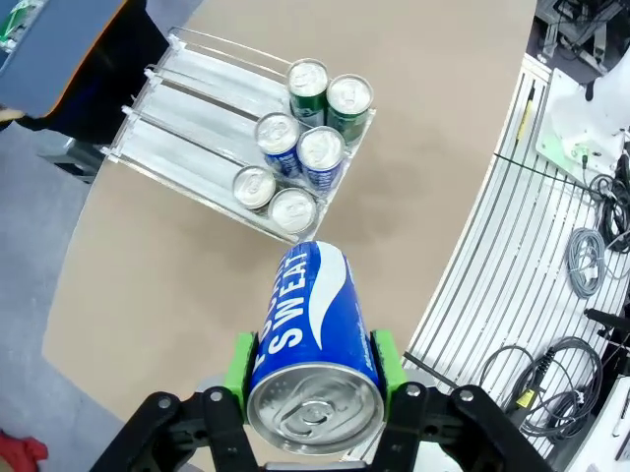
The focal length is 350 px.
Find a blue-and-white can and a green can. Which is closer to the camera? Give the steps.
Blue-and-white can: pixel (316, 400), depth ≈ 11.2 cm
Green can: pixel (350, 93), depth ≈ 38.5 cm
Comparison: 11.2 < 38.5
Answer: blue-and-white can
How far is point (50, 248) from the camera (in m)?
1.444
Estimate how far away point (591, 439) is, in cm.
57.3
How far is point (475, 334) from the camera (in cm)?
64.0
